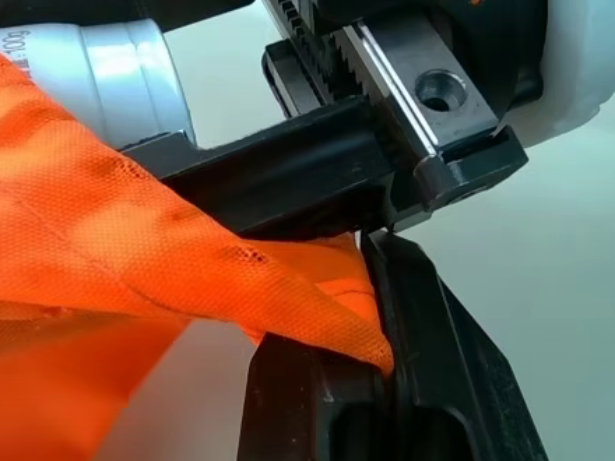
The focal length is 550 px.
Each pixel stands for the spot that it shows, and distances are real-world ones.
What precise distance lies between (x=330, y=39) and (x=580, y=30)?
0.04 meters

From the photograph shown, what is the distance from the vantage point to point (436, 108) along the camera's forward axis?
76 millimetres

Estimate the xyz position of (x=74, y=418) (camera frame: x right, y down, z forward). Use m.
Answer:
(-0.048, 0.039, 0.115)

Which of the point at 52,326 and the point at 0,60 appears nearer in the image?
the point at 0,60

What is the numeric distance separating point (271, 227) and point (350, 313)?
19mm

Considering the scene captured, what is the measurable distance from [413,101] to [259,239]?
28mm

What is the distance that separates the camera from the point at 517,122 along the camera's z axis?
0.09 m

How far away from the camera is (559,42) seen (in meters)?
0.08

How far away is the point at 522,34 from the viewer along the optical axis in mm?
81

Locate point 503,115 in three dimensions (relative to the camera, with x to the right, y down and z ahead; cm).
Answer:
(3.2, -1.9, 8.8)

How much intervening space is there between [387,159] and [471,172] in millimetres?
12

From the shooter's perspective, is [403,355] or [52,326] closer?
[403,355]

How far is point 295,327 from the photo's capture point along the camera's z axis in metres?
0.06

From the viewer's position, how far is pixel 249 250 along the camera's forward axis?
0.212 ft

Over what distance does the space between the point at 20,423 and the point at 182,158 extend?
72mm

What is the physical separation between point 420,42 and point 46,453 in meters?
0.11

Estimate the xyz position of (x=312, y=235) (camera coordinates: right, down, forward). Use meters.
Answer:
(0.001, 0.001, 0.083)

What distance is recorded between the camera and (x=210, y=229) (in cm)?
6.7

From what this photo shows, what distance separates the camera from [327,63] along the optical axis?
0.09m

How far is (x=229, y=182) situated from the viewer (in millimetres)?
76
